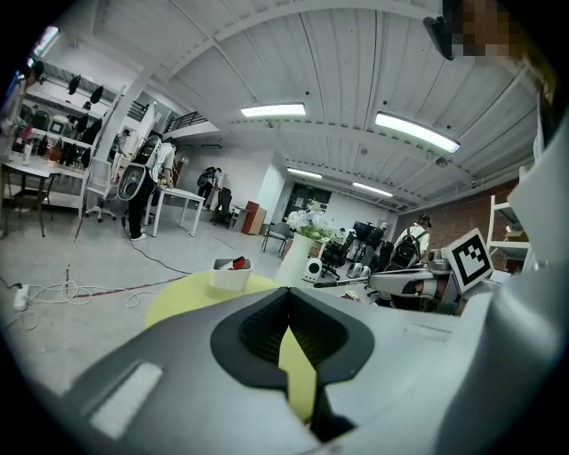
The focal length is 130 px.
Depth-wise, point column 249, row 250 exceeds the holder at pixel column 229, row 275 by 7.9 ft.
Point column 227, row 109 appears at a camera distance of 8.0 ft.
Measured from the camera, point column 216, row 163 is 14.6 ft away.
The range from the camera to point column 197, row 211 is 7.2 ft.
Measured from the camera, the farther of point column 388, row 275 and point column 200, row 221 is point column 200, row 221.
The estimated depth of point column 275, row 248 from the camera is 12.0 ft.
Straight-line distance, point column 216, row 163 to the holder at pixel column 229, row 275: 17.7 ft.
